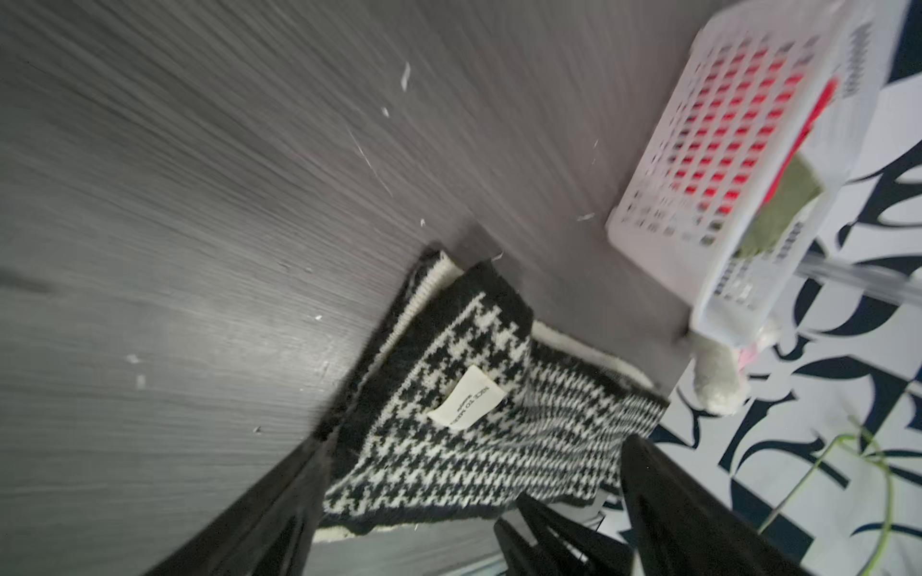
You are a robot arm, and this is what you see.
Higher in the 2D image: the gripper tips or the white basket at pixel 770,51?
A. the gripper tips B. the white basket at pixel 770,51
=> B
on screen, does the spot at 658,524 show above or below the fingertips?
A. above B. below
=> B
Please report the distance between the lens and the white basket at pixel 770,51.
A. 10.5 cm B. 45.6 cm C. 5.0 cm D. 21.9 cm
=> D
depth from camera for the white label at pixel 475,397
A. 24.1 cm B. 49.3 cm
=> A
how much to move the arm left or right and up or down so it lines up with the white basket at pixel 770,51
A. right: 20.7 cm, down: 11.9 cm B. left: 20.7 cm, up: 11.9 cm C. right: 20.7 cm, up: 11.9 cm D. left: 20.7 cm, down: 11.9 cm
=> C
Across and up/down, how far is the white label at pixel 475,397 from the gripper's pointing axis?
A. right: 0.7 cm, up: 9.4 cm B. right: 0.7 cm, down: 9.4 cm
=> B
